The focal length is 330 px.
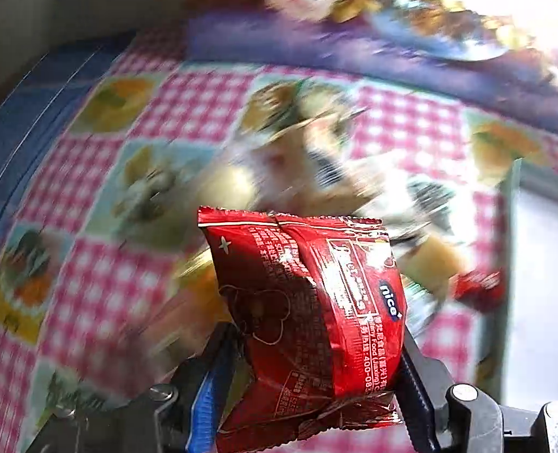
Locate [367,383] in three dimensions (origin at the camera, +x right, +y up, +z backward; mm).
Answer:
(24, -43, -81)

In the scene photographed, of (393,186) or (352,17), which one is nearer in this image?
(393,186)

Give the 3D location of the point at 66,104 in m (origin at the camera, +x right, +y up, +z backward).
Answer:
(-0.328, 0.189, -0.412)

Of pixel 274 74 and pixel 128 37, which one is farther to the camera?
pixel 128 37

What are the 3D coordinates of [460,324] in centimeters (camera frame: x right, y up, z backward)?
(14.2, -7.7, -22.6)

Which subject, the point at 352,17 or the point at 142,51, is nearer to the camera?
the point at 352,17

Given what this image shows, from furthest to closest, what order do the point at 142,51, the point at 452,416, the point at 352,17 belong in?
the point at 142,51, the point at 352,17, the point at 452,416

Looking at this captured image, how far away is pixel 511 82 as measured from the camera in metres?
0.302

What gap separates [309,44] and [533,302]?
367 mm

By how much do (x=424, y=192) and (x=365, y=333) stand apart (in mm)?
238

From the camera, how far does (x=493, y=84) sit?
314mm

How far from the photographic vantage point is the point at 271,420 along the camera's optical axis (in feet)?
0.270

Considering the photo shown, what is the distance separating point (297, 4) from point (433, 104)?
198 mm

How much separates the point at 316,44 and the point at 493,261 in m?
0.308

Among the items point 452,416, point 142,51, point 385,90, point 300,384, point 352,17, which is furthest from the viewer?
point 142,51

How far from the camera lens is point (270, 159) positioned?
0.283 meters

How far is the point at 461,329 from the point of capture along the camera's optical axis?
8.85 inches

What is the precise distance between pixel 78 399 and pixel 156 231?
16.9cm

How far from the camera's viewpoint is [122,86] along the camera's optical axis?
408 millimetres

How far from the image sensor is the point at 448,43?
302 millimetres

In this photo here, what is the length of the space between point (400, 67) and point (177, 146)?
0.270 meters

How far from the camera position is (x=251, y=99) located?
36.0 centimetres

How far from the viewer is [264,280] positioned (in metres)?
0.092
